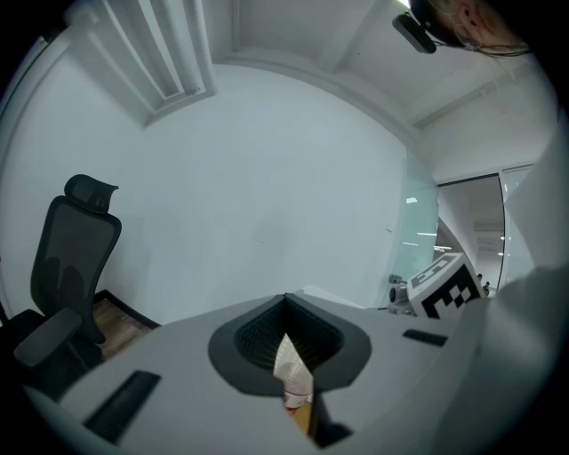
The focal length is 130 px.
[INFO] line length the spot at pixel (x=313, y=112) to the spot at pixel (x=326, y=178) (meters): 0.587
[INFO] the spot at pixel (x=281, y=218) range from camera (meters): 0.855
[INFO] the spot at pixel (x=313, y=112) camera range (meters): 0.876
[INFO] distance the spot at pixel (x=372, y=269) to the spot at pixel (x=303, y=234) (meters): 0.715
